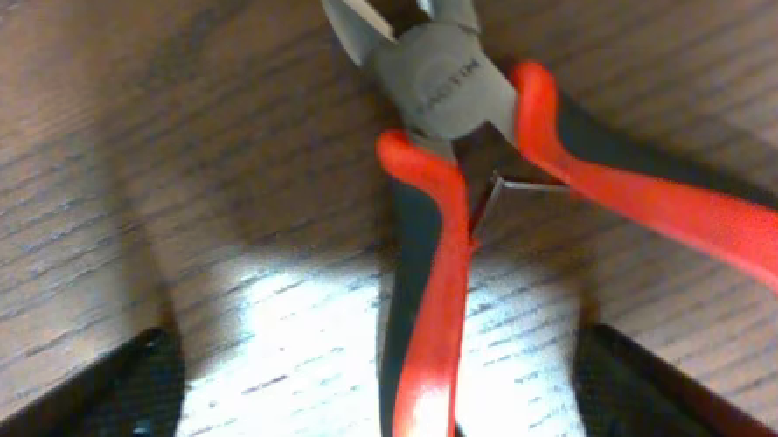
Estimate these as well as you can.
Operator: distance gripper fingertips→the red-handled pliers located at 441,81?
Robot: I'd put it at 52 mm.
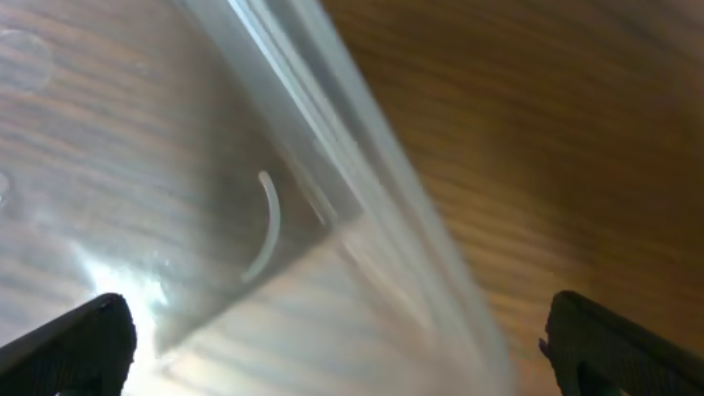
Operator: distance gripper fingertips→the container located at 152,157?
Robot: I'd put it at 90 mm.
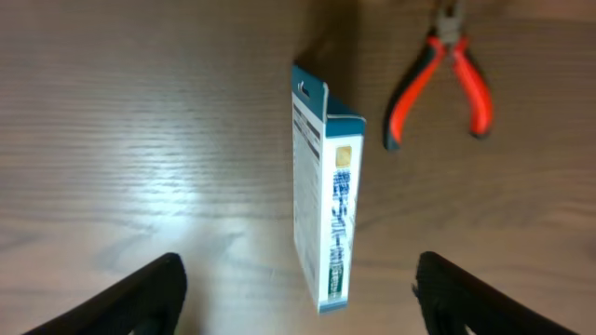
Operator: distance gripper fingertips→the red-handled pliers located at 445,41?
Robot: I'd put it at 185 mm.
